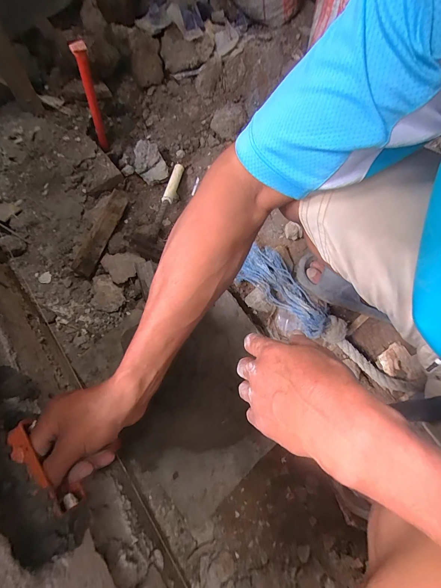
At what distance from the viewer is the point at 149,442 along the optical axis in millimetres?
506

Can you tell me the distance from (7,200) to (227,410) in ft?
2.28

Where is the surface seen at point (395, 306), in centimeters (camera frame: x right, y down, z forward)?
(23.5, 1.7, 38.3)

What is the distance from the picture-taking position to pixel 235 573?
0.48 meters

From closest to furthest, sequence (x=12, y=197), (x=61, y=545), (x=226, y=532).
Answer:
(x=61, y=545), (x=226, y=532), (x=12, y=197)

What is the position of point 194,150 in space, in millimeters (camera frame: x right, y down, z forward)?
(-73, -406, 805)

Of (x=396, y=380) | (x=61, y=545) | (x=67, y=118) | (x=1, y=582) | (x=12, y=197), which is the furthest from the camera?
(x=67, y=118)

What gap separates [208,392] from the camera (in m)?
0.56

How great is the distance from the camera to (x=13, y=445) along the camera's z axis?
0.29m

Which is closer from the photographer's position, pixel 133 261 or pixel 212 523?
pixel 212 523

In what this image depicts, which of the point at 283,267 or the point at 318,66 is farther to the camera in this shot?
the point at 283,267

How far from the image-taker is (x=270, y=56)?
2.721 ft

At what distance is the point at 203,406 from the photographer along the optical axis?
1.781ft

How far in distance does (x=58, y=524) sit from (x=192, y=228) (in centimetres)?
32.0

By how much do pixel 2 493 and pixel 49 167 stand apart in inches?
27.99

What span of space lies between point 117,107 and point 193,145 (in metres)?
0.26

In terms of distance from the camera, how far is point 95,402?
0.982 feet

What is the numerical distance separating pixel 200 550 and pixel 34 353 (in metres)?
0.44

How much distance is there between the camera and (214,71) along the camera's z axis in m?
0.77

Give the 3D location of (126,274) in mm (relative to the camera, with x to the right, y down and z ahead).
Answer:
(-221, -46, 666)

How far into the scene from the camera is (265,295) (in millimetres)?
650

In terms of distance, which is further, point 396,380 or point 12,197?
point 12,197

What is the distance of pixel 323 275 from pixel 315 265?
0.04 metres
